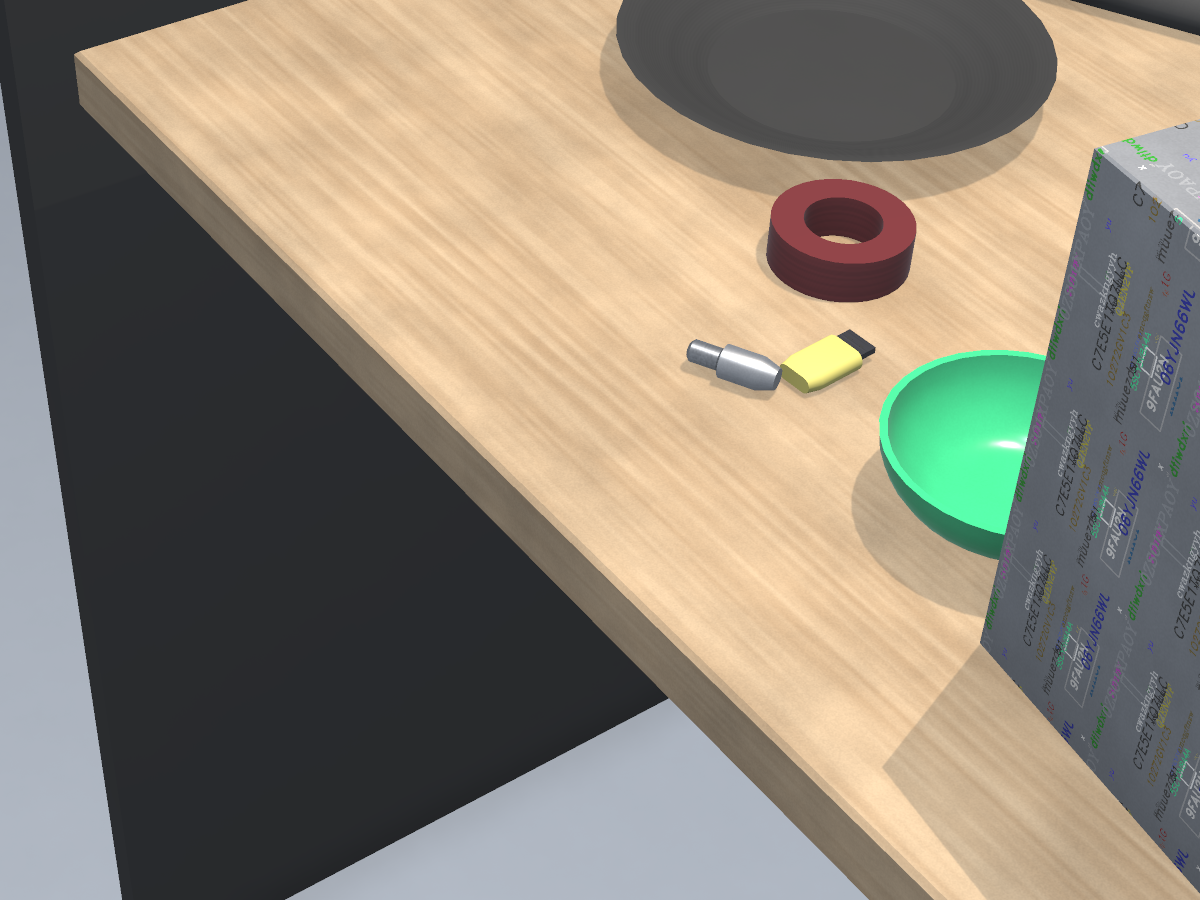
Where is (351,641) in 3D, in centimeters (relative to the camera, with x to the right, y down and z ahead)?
(-16.0, 12.3, 142.8)

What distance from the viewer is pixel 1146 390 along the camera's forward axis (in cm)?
61.9

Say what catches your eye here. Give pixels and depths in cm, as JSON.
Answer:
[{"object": "plug", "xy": [736, 365], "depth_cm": 82.6}, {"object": "plate", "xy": [844, 71], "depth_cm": 100.0}]

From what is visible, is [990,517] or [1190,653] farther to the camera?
[990,517]

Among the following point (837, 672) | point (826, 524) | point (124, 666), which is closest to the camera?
point (837, 672)

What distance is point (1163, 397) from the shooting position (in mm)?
613

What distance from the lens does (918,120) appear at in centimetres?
97.2

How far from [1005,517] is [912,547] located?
36 millimetres

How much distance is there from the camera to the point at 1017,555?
0.702 metres

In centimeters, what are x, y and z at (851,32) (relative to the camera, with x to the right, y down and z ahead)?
(11.6, -19.3, 102.6)

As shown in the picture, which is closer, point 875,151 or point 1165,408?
point 1165,408

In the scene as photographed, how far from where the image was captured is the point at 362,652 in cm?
144.2

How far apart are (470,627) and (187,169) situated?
621 mm

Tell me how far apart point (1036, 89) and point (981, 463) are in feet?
0.775

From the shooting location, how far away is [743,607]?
29.37 inches

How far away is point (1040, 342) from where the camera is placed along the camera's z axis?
863mm

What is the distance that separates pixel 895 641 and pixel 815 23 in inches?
15.47

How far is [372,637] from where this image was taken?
143.9 centimetres
